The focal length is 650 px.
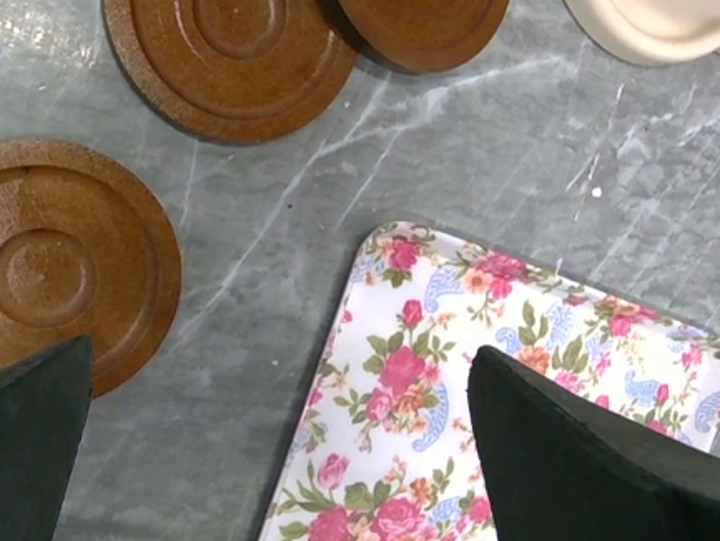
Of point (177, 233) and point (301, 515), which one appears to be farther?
point (301, 515)

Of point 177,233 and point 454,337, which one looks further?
point 454,337

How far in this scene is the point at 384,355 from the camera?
1.099 feet

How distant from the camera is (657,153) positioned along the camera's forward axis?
15.73 inches

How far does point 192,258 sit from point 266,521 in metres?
0.138

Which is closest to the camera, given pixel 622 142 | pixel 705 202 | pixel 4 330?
pixel 4 330

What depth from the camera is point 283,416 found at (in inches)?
12.56

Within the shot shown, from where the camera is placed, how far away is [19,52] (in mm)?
238

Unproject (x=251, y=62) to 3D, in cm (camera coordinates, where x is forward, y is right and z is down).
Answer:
(27.1, -4.6, -8.7)

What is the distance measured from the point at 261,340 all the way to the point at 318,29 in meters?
0.142

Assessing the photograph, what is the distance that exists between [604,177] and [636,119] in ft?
0.127

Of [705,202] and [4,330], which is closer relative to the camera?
[4,330]

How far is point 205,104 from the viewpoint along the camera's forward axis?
26.4 cm

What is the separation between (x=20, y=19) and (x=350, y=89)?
0.141m

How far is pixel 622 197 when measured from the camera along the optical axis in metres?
0.393

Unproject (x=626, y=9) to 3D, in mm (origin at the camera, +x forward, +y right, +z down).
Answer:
(354, 139, -137)

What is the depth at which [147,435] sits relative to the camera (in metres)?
0.289

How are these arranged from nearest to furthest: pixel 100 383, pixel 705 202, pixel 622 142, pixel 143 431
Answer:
pixel 100 383, pixel 143 431, pixel 622 142, pixel 705 202

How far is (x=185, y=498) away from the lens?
30.3 cm

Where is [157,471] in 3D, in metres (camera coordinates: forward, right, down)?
(0.295, -0.095, 0.094)

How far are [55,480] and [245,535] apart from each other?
219 millimetres

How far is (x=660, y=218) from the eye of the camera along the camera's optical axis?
0.411m

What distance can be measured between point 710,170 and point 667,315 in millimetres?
94
